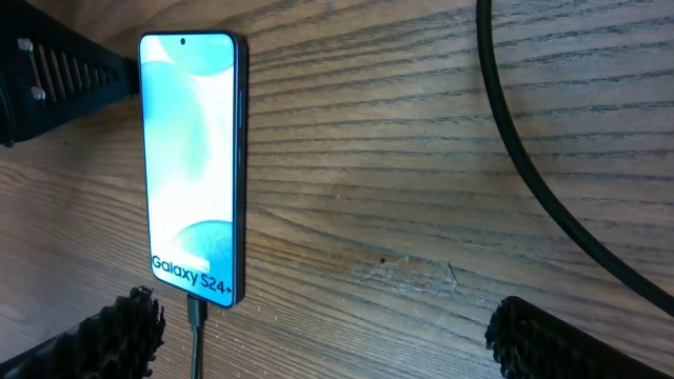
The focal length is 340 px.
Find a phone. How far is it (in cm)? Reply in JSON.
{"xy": [193, 64], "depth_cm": 18.3}
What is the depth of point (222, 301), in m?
0.21
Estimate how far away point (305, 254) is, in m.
0.18
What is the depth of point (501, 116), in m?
0.13
